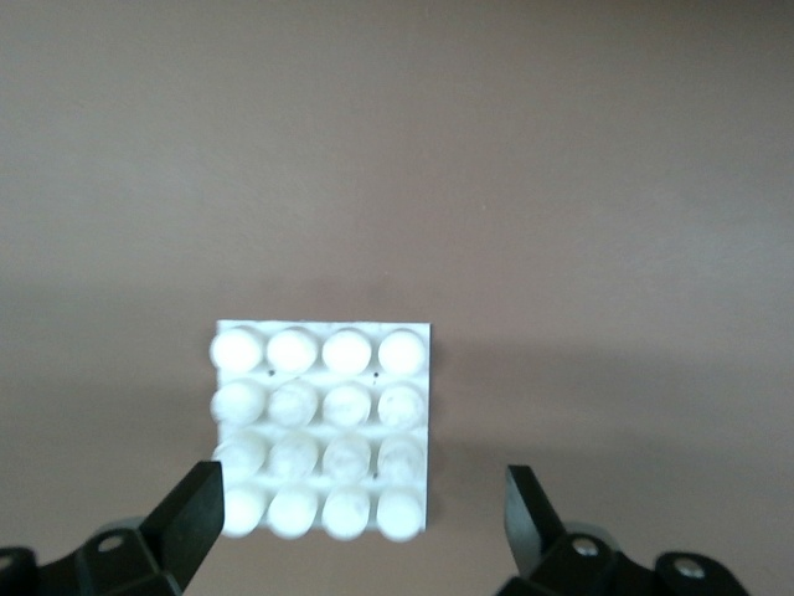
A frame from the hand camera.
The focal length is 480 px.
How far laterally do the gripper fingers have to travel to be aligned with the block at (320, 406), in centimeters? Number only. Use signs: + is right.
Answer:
-3.6
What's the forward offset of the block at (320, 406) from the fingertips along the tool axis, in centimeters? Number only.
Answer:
12.7
